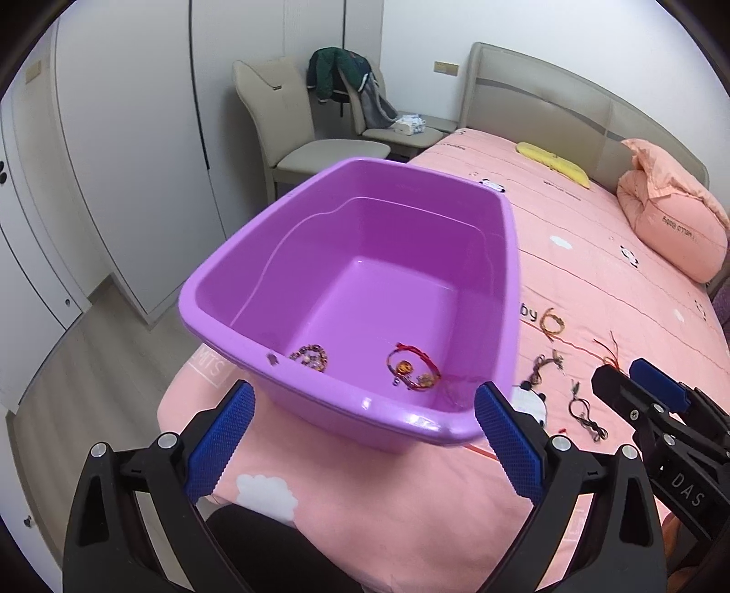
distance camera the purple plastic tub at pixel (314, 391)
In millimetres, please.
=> Approx. 144 millimetres
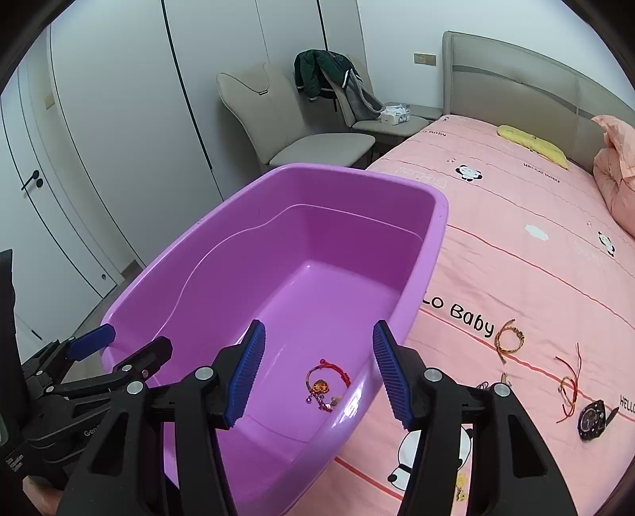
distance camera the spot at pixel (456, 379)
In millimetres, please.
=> Approx. 267 millimetres
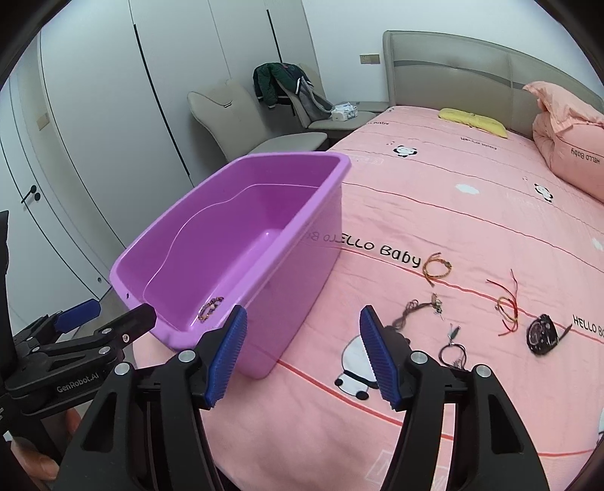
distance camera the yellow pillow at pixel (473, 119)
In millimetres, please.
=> Approx. 947 millimetres
